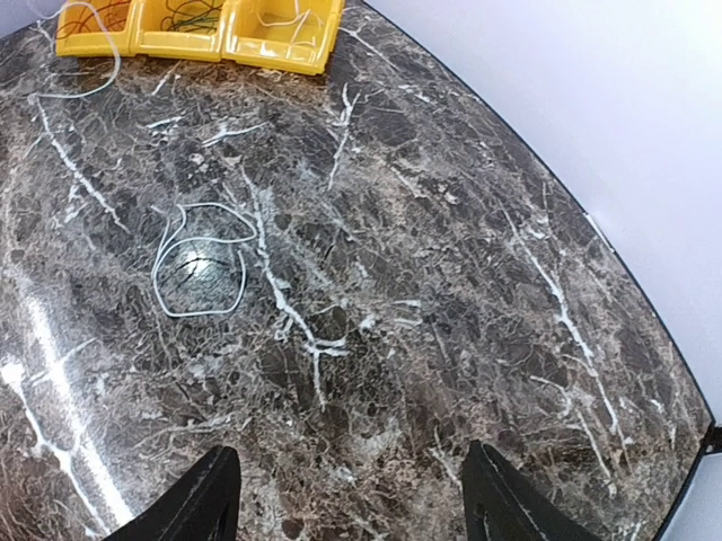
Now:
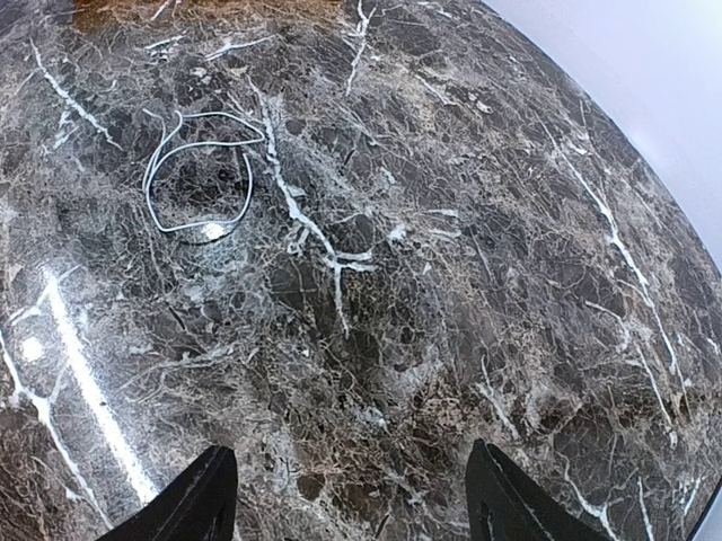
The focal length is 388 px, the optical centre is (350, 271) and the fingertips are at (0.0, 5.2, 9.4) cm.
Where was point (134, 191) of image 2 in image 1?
[142, 274]
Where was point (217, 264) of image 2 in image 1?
[216, 346]
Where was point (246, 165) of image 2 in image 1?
[239, 258]
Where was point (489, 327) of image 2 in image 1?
[441, 402]
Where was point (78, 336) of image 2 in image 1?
[96, 400]
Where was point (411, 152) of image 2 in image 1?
[382, 247]
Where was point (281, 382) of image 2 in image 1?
[269, 446]
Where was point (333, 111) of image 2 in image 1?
[316, 206]
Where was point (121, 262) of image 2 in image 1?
[132, 339]
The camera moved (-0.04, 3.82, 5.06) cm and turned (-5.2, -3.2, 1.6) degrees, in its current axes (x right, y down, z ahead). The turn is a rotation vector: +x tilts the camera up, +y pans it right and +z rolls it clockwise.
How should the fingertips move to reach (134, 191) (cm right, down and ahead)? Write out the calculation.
In image 1: (142, 274)
Lens distortion: too large to triangulate
Depth: about 24.4 cm
Right of the camera: about -15.5 cm
Down from the camera: about -5.8 cm
From the fingertips = (right, down, depth) - fingertips = (-15.5, -5.8, 24.4) - (0.0, 5.2, 9.4) = (-15.5, -11.0, 15.0) cm
Would the fingertips close on that exact spot? no
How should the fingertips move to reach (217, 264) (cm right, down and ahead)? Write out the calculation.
In image 1: (216, 346)
Lens distortion: too large to triangulate
Depth: about 23.4 cm
Right of the camera: about -8.4 cm
Down from the camera: about -0.5 cm
From the fingertips = (right, down, depth) - fingertips = (-8.4, -0.5, 23.4) - (0.0, 5.2, 9.4) = (-8.4, -5.7, 14.0) cm
Would the fingertips close on that exact spot? no
